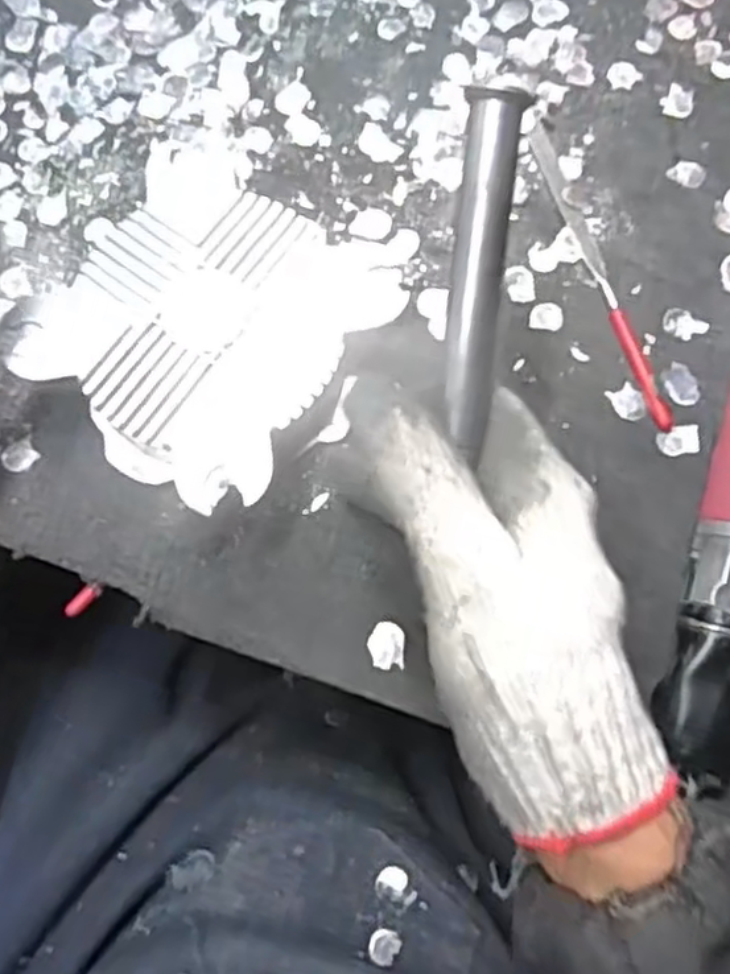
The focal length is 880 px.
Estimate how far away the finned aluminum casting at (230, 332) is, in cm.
39.5
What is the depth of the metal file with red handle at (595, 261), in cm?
41.8
